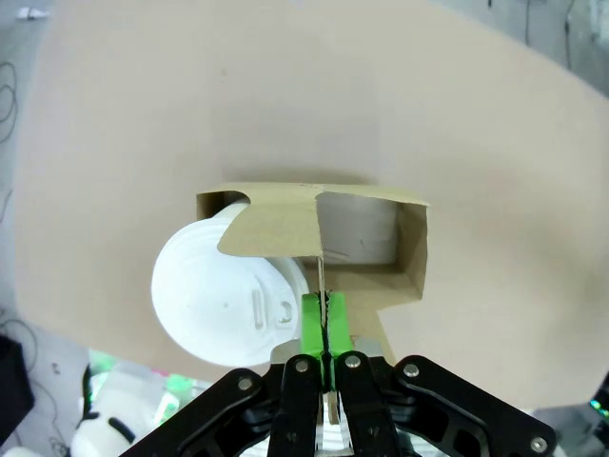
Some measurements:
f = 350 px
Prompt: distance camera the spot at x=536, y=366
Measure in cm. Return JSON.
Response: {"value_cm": 48.7}

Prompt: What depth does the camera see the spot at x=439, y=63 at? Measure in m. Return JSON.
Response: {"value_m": 0.391}

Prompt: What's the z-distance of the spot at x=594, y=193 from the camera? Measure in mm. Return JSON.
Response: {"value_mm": 427}

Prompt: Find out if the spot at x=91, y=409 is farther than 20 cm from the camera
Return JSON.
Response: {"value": true}

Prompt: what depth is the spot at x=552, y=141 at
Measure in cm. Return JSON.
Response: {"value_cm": 41.1}

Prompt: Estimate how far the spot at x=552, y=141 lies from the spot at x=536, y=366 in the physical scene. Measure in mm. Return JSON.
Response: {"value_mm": 385}

